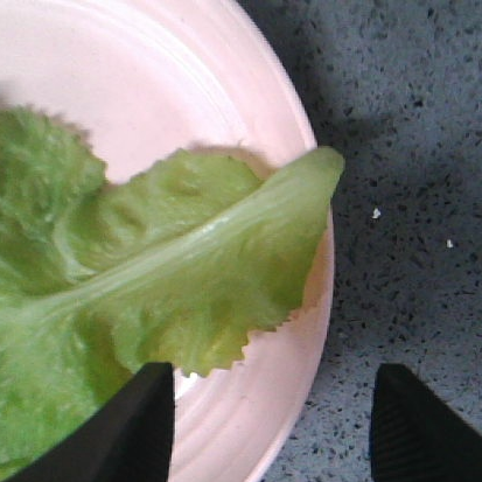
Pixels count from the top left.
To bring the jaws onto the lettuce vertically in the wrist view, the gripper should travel 0.9 centimeters up.
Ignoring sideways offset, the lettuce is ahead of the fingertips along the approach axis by 4.7 centimeters.
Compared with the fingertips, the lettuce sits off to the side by 6.1 centimeters left.
